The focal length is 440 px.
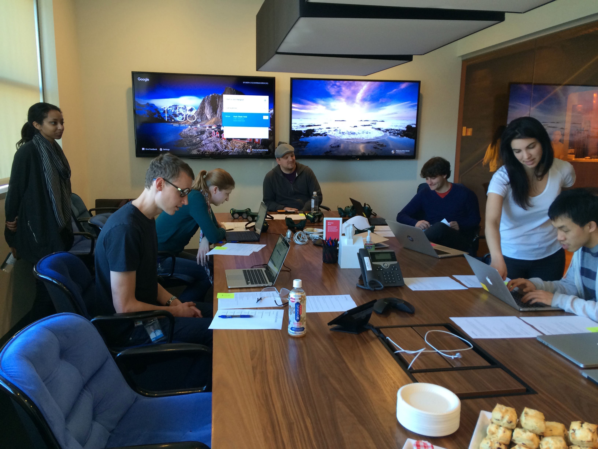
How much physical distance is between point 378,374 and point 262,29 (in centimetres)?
222

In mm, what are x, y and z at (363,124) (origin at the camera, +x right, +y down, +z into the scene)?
(821, -1268, 5645)

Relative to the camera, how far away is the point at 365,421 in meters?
1.08

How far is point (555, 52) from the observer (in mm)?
4398

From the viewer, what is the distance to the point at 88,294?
6.86 ft

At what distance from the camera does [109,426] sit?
1409 mm

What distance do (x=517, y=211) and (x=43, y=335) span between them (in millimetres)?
2296

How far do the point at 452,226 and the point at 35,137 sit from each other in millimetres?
3281

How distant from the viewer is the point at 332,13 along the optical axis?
69.1 inches

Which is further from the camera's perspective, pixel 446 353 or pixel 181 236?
pixel 181 236

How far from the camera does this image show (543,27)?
4.36m

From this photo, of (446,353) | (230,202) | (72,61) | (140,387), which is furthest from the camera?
(230,202)

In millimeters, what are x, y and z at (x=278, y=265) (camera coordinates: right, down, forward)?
(-99, 198, 2139)

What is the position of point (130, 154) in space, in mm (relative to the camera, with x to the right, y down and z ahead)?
(-1977, -825, 5219)

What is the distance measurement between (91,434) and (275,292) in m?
0.95

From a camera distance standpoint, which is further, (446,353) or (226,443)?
(446,353)

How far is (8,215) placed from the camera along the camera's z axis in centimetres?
310

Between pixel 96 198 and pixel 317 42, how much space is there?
3.93 metres

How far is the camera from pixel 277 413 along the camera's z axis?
111 cm

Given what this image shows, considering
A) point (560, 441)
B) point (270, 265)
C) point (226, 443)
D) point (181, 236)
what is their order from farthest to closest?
point (181, 236), point (270, 265), point (226, 443), point (560, 441)

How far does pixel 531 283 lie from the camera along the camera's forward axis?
196 centimetres

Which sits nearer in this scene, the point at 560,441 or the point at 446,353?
the point at 560,441

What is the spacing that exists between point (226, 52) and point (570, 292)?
14.6 ft
